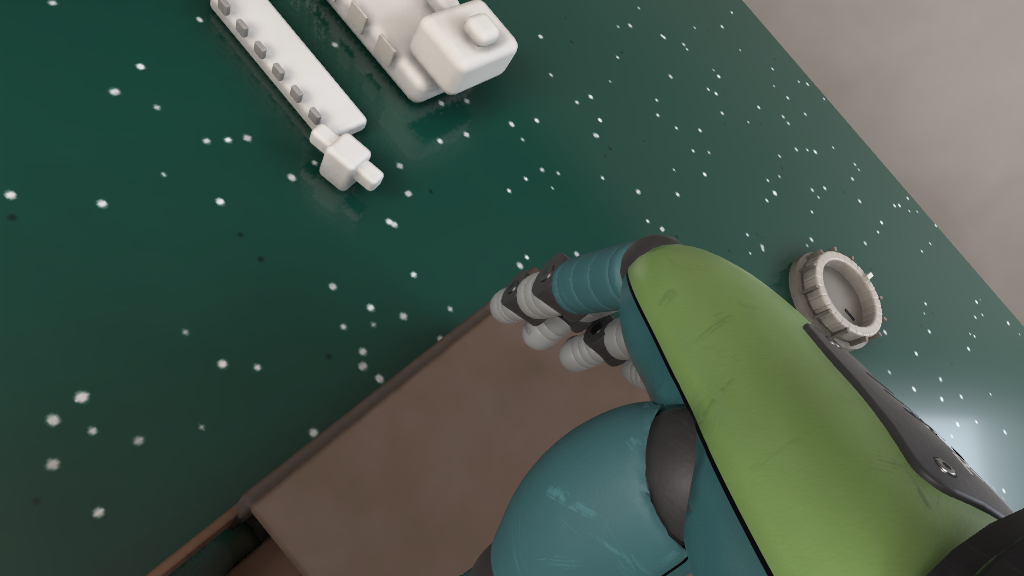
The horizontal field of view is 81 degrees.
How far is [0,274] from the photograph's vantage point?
370 millimetres

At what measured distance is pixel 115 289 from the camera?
1.297 feet

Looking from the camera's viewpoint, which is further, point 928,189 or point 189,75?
point 928,189

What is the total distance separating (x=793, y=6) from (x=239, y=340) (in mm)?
2505

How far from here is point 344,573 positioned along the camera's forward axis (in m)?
0.27

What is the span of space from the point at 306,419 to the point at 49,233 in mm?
204

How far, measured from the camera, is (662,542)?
9.2 centimetres

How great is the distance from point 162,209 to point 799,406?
1.498 ft

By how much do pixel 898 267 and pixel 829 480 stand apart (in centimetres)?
94.6

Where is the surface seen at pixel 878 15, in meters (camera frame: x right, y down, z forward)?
(1.296, -0.963, 2.129)

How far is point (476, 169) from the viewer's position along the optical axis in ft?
1.90

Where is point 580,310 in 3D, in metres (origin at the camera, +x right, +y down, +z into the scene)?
(0.020, 0.006, 0.173)

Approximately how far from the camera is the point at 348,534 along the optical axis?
27.8cm

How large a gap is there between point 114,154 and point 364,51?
0.795 feet

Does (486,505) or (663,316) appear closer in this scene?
(663,316)

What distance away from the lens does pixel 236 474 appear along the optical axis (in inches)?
15.09

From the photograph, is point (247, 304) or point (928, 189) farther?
point (928, 189)

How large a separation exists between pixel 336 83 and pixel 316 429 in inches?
11.73

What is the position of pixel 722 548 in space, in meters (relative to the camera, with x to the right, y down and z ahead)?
(0.028, 0.034, 0.079)

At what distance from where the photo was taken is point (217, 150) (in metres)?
0.47

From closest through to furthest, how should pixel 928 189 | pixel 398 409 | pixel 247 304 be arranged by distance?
pixel 398 409
pixel 247 304
pixel 928 189

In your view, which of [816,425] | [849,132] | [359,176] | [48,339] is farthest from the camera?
[849,132]

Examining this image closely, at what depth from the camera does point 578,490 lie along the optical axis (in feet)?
0.32
